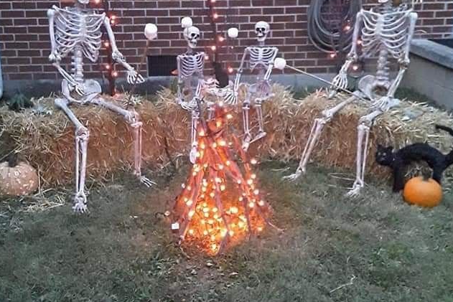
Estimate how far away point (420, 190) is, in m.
3.303
